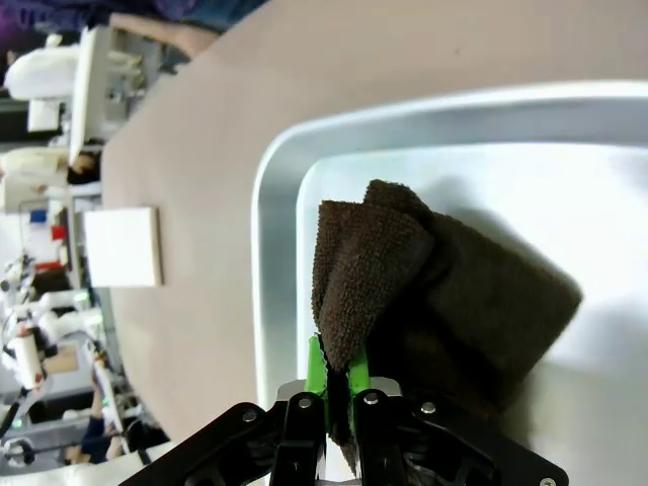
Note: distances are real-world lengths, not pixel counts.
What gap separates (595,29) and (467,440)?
5.95 inches

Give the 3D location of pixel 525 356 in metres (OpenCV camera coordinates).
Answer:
(0.079, 0.042, 0.126)

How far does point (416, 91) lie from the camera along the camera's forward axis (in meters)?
0.164

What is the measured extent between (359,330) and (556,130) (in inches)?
4.03

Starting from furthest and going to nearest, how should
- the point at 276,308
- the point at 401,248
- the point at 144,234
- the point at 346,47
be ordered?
the point at 144,234 > the point at 276,308 > the point at 346,47 > the point at 401,248

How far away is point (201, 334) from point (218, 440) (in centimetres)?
32.2

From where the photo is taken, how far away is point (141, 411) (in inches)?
80.16

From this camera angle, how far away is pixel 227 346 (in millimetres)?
339

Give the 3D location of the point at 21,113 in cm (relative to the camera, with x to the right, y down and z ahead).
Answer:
(-479.4, -216.4, 415.2)

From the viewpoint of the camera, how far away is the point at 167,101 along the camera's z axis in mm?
413

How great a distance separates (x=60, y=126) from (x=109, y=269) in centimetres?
481.4

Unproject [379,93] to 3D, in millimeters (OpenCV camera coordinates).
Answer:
(29, -82, 181)

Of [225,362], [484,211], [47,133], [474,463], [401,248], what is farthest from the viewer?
[47,133]

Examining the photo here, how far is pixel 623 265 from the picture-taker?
103 millimetres

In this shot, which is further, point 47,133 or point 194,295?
point 47,133

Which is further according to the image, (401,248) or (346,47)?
(346,47)

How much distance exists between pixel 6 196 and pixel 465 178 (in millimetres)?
6369

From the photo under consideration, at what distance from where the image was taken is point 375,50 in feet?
0.588

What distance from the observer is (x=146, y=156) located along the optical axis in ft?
1.604

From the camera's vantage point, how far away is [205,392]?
406 mm

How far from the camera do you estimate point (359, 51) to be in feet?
0.614

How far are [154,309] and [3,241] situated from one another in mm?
5830
